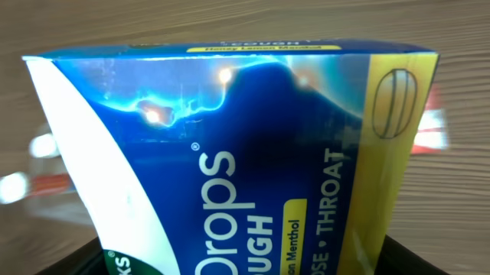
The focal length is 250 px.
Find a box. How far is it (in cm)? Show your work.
Pixel: (235, 141)
Edges: (63, 157), (407, 157)
Size in pixels = 407 - 63 = 344 px
Physical size ≈ 7.9 cm
Distance from the camera = focal length * physical size / size in pixels = 250 * 7.9 / 344 = 5.7 cm
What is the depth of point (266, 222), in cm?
6.1
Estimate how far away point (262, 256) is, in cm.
6.5
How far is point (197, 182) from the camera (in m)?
0.058
